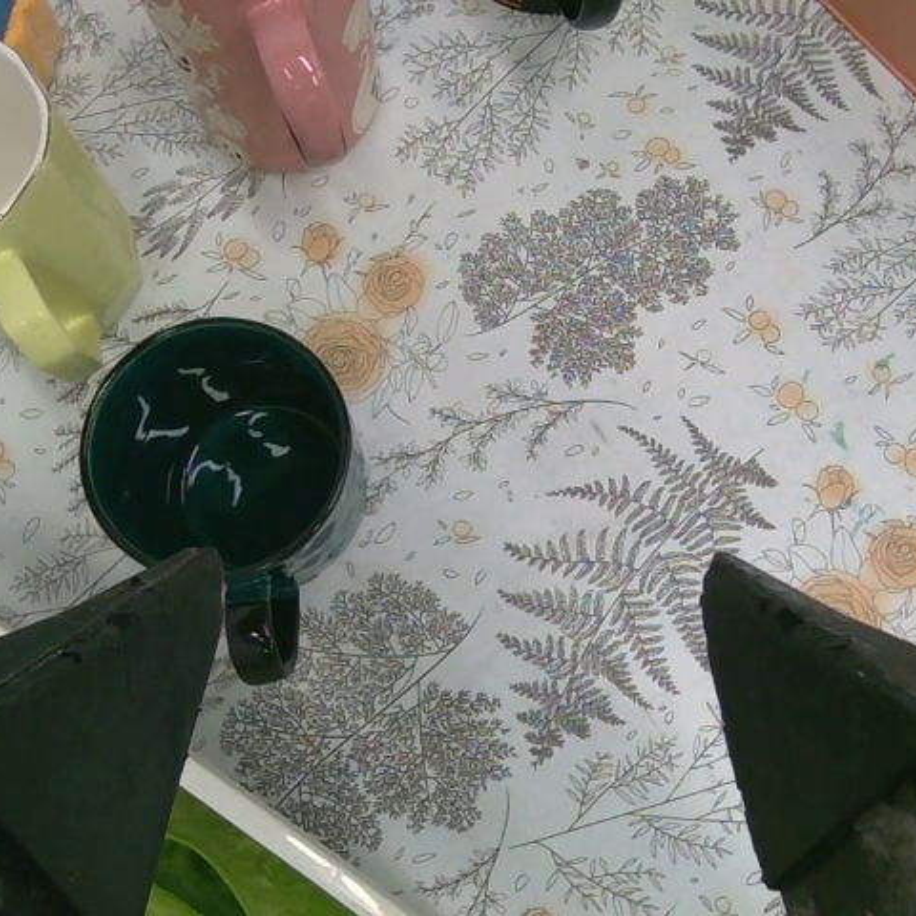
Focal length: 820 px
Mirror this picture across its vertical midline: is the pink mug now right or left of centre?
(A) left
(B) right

B

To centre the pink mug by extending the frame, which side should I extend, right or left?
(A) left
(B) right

A

